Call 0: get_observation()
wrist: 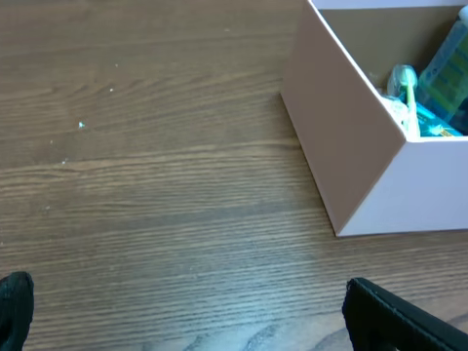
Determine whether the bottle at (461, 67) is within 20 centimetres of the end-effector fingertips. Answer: No
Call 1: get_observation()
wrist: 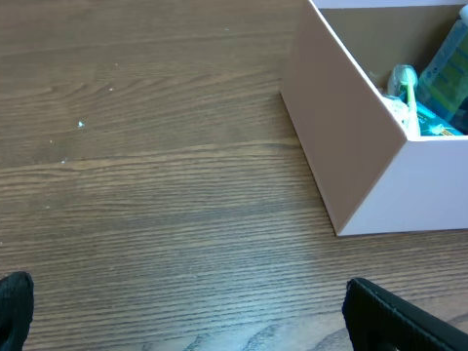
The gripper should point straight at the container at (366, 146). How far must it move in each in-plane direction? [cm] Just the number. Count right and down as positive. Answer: (+11.2, -0.1)
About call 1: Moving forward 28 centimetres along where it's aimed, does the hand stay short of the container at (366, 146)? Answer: No
